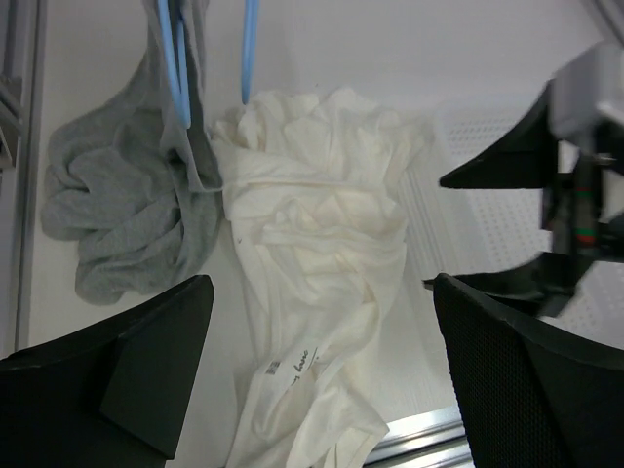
gripper tip distance to the grey garment at (133, 179) (inches): 14.2
